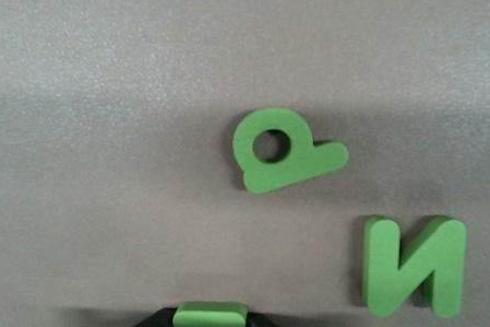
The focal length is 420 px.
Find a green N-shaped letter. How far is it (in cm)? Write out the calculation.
Location: (431, 263)
Edges: (364, 265), (463, 267)
Span in pixels = √((463 − 364)² + (267 − 265)²) = 99 px
Physical span ≈ 3.1 cm
Depth = focal length × physical span ÷ span in pixels = 420 × 3.1 ÷ 99 = 13.2 cm
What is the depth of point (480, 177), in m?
0.134
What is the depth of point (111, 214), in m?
0.140
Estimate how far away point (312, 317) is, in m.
0.143
